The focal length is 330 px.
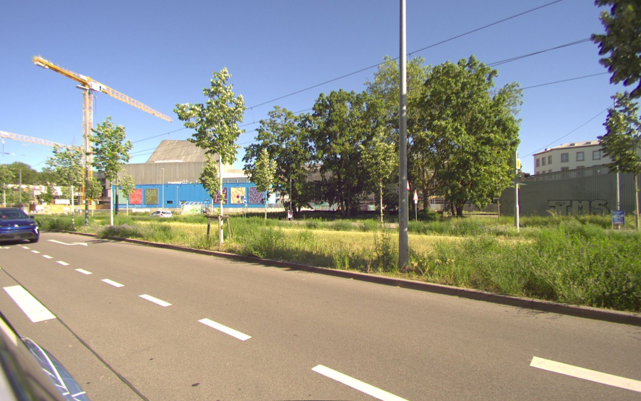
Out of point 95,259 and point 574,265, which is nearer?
point 574,265

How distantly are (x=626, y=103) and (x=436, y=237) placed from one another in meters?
9.13

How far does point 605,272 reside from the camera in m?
4.54

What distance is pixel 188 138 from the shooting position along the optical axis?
462 inches

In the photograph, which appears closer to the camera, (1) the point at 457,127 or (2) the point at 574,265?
(2) the point at 574,265

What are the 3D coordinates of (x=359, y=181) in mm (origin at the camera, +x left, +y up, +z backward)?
(-5867, 2257, -44465)

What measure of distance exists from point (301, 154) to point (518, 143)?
73.4 feet

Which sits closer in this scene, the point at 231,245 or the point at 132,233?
the point at 231,245

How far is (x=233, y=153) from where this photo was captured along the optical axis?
1198 cm

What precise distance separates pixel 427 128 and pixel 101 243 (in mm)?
31203

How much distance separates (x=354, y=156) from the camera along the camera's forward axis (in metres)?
40.5

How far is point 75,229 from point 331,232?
15.8m

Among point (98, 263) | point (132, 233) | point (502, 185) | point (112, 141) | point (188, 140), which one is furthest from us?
point (502, 185)

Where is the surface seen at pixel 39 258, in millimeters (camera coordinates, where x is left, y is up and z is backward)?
(8498, -1759, -10259)

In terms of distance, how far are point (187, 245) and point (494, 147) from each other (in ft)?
88.3

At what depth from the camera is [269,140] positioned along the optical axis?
41726 millimetres

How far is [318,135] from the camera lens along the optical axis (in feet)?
147

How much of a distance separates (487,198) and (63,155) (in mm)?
34610

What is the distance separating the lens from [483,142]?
3274 centimetres

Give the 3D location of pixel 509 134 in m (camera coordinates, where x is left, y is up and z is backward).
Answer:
(-18.18, 5.89, -31.26)

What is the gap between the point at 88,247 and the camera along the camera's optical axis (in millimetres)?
12752

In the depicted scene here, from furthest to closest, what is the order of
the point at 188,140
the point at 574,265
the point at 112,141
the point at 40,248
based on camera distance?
1. the point at 112,141
2. the point at 40,248
3. the point at 188,140
4. the point at 574,265

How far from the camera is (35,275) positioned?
24.8 feet
